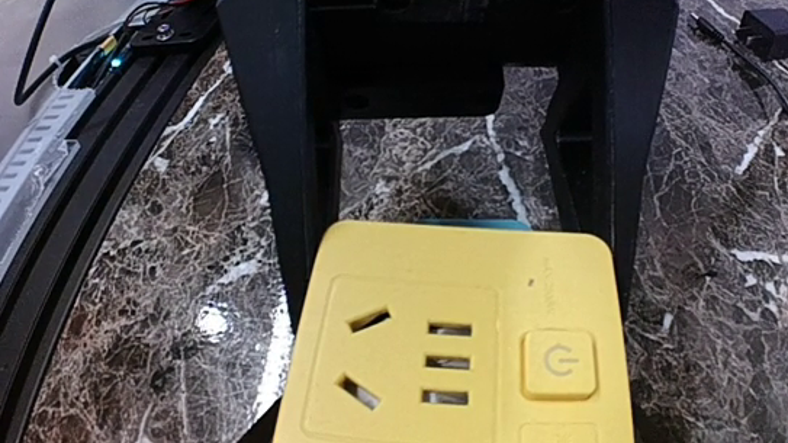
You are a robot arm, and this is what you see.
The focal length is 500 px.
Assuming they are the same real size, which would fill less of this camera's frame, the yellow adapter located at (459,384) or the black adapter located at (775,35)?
the black adapter

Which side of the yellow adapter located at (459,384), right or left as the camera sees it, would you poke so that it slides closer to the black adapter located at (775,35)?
left

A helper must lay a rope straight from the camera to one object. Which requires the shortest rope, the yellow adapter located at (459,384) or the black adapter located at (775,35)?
the yellow adapter

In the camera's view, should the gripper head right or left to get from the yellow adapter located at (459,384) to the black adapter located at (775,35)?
right

